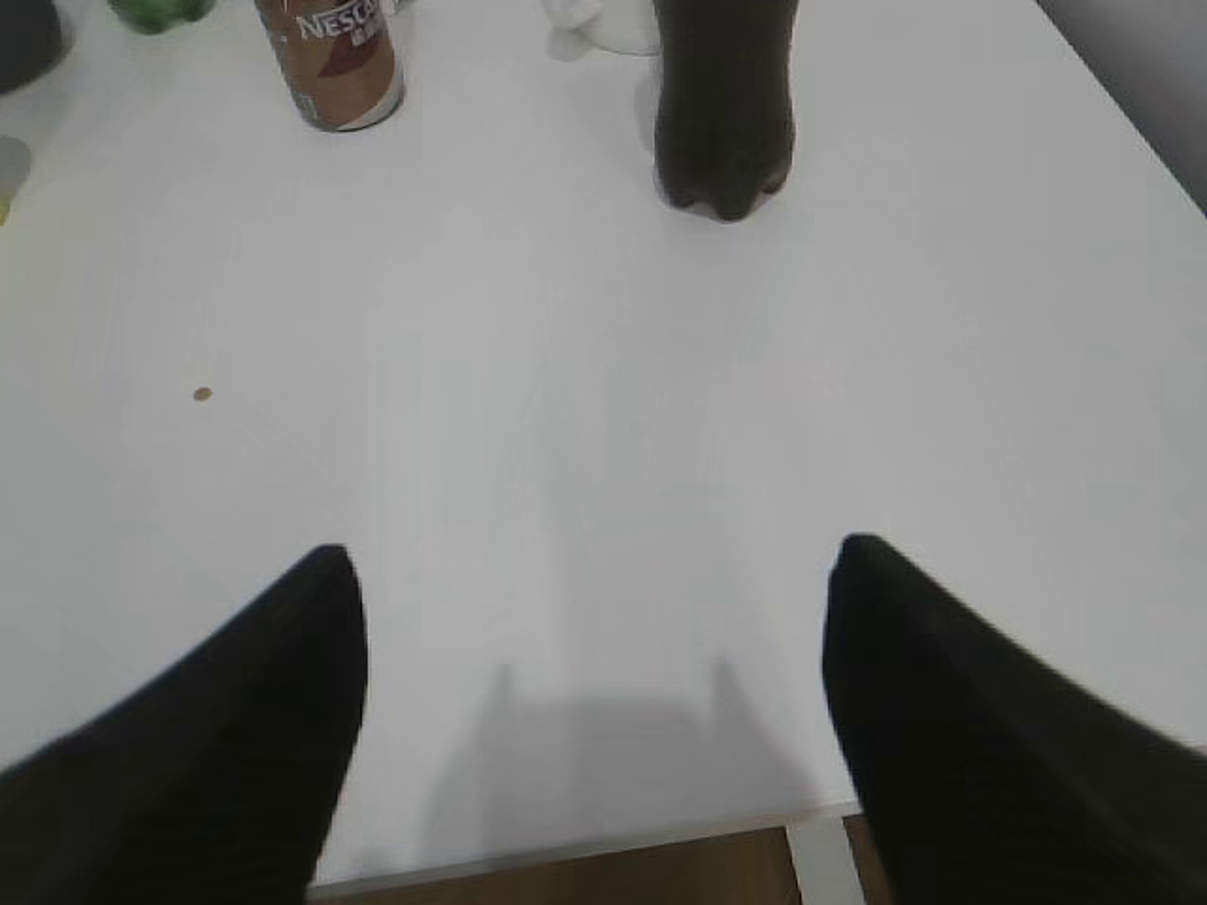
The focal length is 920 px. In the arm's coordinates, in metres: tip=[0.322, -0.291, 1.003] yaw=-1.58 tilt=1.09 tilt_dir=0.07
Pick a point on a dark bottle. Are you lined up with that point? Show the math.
Dark bottle: pixel (730, 164)
Going straight down, the gripper lands at: (679, 867)
Gap right in the image ~ 0.038 m
Gap up in the image ~ 0.237 m
Image right, in the arm's axes = (cos(yaw), sin(yaw)) = (cos(-1.58), sin(-1.58)) = (-0.009, -1.000)
Image up, in the arm's axes = (-sin(yaw), cos(yaw)) = (1.000, -0.009)
Move = gap right * image right + gap up * image up = 0.038 * (-0.009, -1.000) + 0.237 * (1.000, -0.009) = (0.237, -0.040) m
Goal = tip + move = (0.322, -0.291) + (0.237, -0.040) = (0.559, -0.331) m
Length of the move = sqrt(0.237**2 + (-0.040)**2) = 0.240 m
Lined up (within 0.02 m)? 0.240 >= 0.02, so no
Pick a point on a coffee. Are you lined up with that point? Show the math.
Coffee: pixel (332, 46)
Going straight down, the gripper lands at: (679, 867)
Gap right in the image ~ -0.125 m
Gap up in the image ~ 0.324 m
Image right, in the arm's axes = (cos(yaw), sin(yaw)) = (cos(-1.58), sin(-1.58)) = (-0.009, -1.000)
Image up, in the arm's axes = (-sin(yaw), cos(yaw)) = (1.000, -0.009)
Move = gap right * image right + gap up * image up = -0.125 * (-0.009, -1.000) + 0.324 * (1.000, -0.009) = (0.325, 0.122) m
Goal = tip + move = (0.322, -0.291) + (0.325, 0.122) = (0.647, -0.169) m
Length of the move = sqrt(0.325**2 + 0.122**2) = 0.347 m
Lined up (within 0.02 m)? 0.347 >= 0.02, so no
